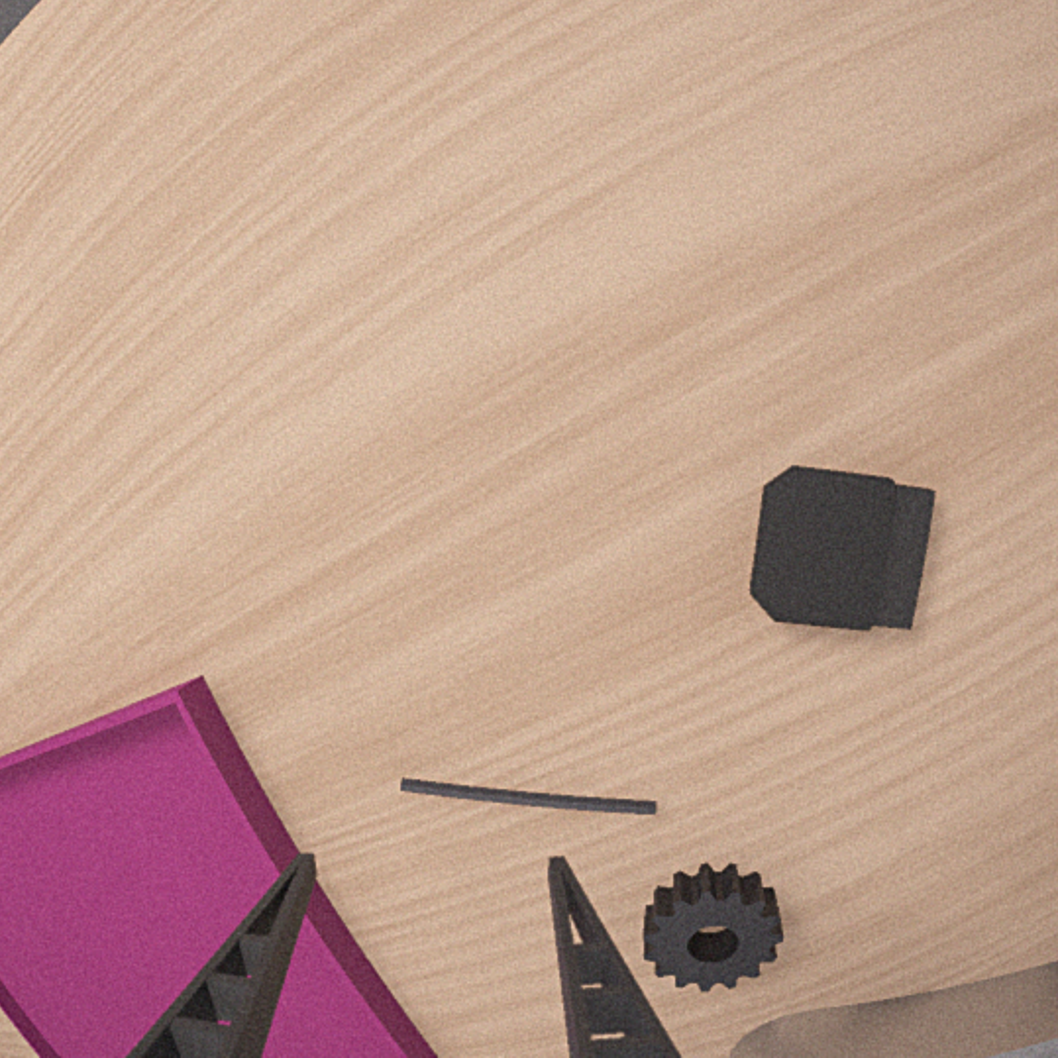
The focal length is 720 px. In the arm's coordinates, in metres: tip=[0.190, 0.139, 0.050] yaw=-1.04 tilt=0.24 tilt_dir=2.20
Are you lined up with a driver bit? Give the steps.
Driver bit: at (529, 797)
Spot straight below the gripper: (505, 721)
Error right in the picture ≈ 0.007 m
Error up in the picture ≈ -0.020 m
Picture right, in the arm's axes = (cos(yaw), sin(yaw)) = (cos(-1.04), sin(-1.04)) = (0.506, -0.862)
Picture up, in the arm's axes = (-sin(yaw), cos(yaw)) = (0.862, 0.506)
Move = error right * picture right + error up * picture up = 0.007 * (0.506, -0.862) + (-0.020) * (0.862, 0.506) = (-0.014, -0.016) m
New position = tip + move = (0.190, 0.139) + (-0.014, -0.016) = (0.176, 0.123) m
Distance to move = sqrt((-0.014)^2 + (-0.016)^2) = 0.021 m
Lined up (within 0.02 m)? 0.021 >= 0.02, so no
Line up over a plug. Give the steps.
Plug: at (841, 548)
Spot straight below the gripper: (505, 721)
Error right in the picture ≈ 0.076 m
Error up in the picture ≈ 0.049 m
Picture right, in the arm's axes = (cos(yaw), sin(yaw)) = (cos(-1.04), sin(-1.04)) = (0.506, -0.862)
Picture up, in the arm's axes = (-sin(yaw), cos(yaw)) = (0.862, 0.506)
Move = error right * picture right + error up * picture up = 0.076 * (0.506, -0.862) + 0.049 * (0.862, 0.506) = (0.081, -0.041) m
New position = tip + move = (0.190, 0.139) + (0.081, -0.041) = (0.271, 0.098) m
Distance to move = sqrt(0.081^2 + (-0.041)^2) = 0.091 m
Lined up already (within 0.02 m)? 0.091 >= 0.02, so no
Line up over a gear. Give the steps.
Gear: at (711, 907)
Spot straight below the gripper: (505, 721)
Error right in the picture ≈ 0.057 m
Error up in the picture ≈ -0.045 m
Picture right, in the arm's axes = (cos(yaw), sin(yaw)) = (cos(-1.04), sin(-1.04)) = (0.506, -0.862)
Picture up, in the arm's axes = (-sin(yaw), cos(yaw)) = (0.862, 0.506)
Move = error right * picture right + error up * picture up = 0.057 * (0.506, -0.862) + (-0.045) * (0.862, 0.506) = (-0.010, -0.072) m
New position = tip + move = (0.190, 0.139) + (-0.010, -0.072) = (0.180, 0.067) m
Distance to move = sqrt((-0.010)^2 + (-0.072)^2) = 0.073 m
Lined up already (within 0.02 m)? 0.073 >= 0.02, so no
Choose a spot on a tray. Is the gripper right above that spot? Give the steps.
Tray: at (130, 886)
Spot straight below the gripper: (505, 721)
Error right in the picture ≈ -0.141 m
Error up in the picture ≈ -0.091 m
Picture right, in the arm's axes = (cos(yaw), sin(yaw)) = (cos(-1.04), sin(-1.04)) = (0.506, -0.862)
Picture up, in the arm's axes = (-sin(yaw), cos(yaw)) = (0.862, 0.506)
Move = error right * picture right + error up * picture up = -0.141 * (0.506, -0.862) + (-0.091) * (0.862, 0.506) = (-0.150, 0.075) m
New position = tip + move = (0.190, 0.139) + (-0.150, 0.075) = (0.040, 0.214) m
Distance to move = sqrt((-0.150)^2 + 0.075^2) = 0.168 m
Lined up (within 0.02 m)? 0.168 >= 0.02, so no
